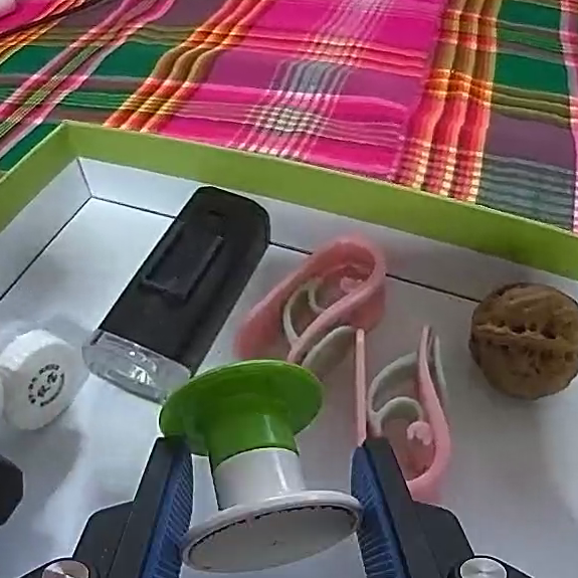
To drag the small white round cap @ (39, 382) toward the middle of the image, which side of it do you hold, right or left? right
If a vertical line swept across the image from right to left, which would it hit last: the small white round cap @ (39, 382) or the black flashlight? the small white round cap
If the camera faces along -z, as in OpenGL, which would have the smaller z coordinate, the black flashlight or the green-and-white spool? the black flashlight
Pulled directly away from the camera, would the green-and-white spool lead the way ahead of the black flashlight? no
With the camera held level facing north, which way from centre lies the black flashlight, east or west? west
